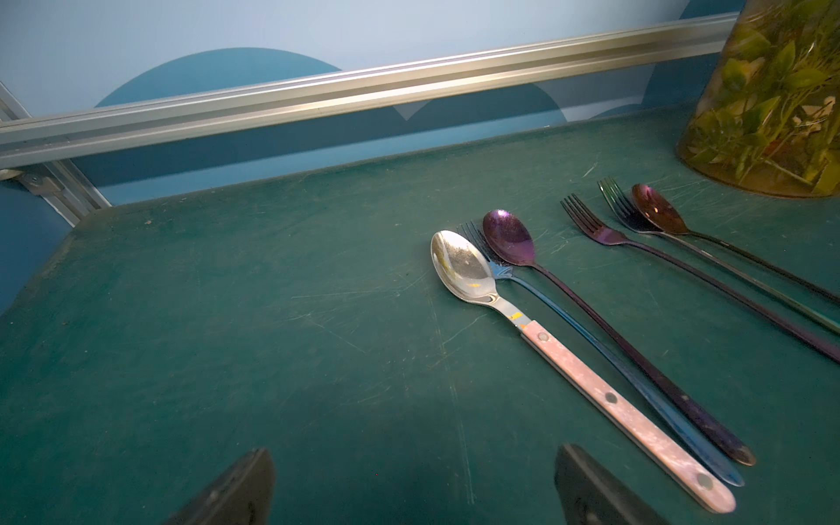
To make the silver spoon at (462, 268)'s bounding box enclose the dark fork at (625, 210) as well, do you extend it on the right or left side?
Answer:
right
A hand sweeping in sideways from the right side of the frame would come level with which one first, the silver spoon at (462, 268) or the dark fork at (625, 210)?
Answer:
the dark fork
